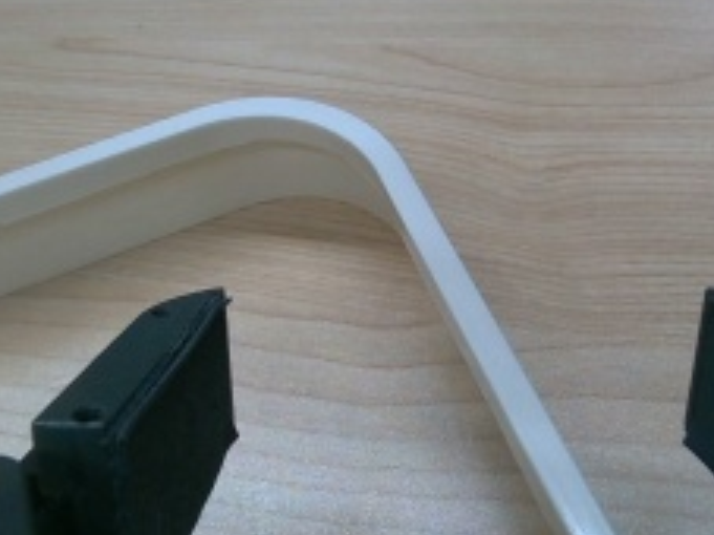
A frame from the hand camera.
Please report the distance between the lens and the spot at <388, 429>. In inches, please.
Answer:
5.4
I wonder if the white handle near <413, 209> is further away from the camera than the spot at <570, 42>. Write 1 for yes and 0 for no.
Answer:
0
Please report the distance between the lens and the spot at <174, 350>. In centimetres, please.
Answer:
8.3
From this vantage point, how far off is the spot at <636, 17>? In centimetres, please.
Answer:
20.1
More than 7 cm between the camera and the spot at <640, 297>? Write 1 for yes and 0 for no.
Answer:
1
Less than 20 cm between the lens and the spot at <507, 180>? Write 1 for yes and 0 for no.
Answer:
1
